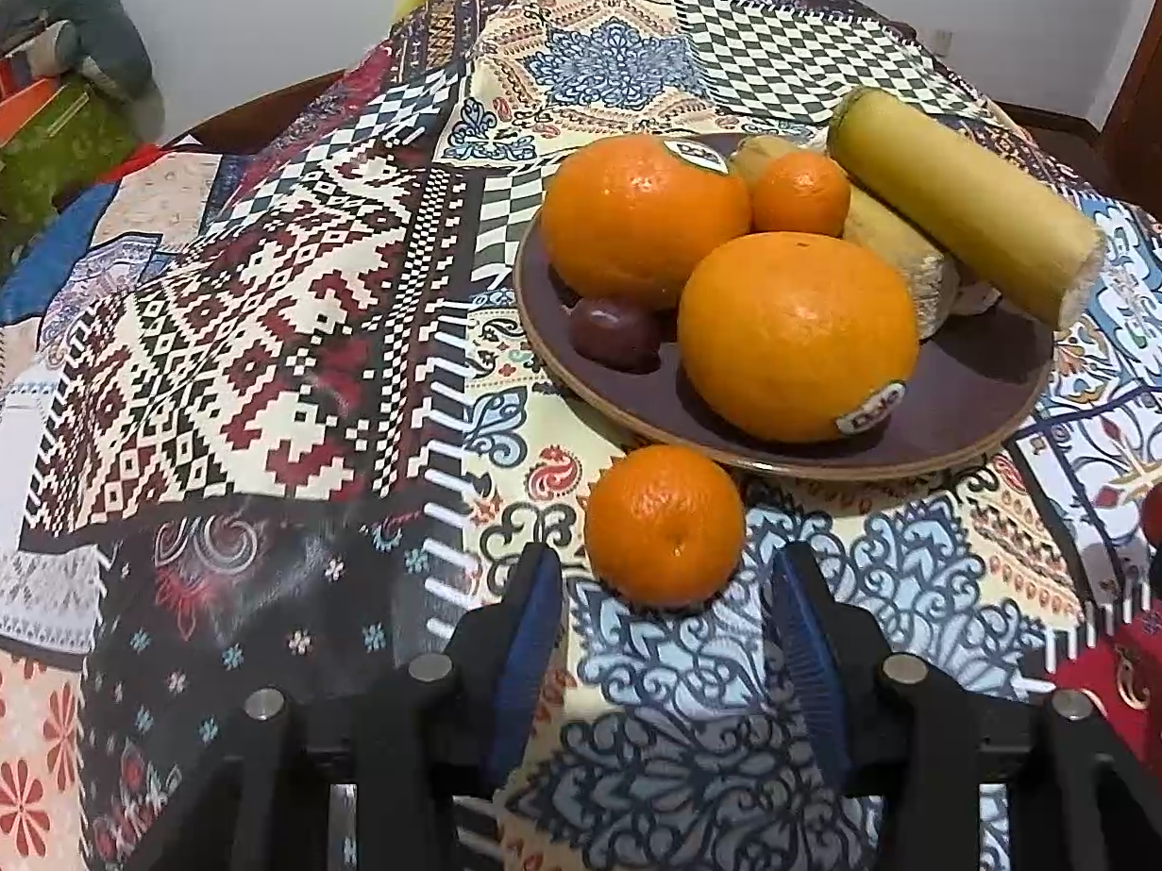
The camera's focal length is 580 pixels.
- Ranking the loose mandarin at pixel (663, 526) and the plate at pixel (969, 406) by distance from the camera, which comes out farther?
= plate
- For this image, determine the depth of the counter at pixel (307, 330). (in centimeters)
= 16.0
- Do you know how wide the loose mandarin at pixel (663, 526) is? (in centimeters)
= 3.6
